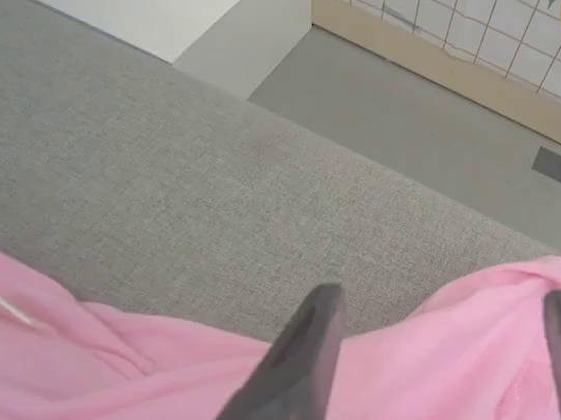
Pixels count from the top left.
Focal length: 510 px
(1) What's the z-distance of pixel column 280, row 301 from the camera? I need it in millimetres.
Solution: 210 mm
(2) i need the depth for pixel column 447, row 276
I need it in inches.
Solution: 8.6 in
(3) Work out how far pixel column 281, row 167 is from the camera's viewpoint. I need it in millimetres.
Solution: 253 mm
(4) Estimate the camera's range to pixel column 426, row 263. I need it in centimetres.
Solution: 22.3 cm
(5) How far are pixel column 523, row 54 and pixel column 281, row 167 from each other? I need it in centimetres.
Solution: 53.8 cm
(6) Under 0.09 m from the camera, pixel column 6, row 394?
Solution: no
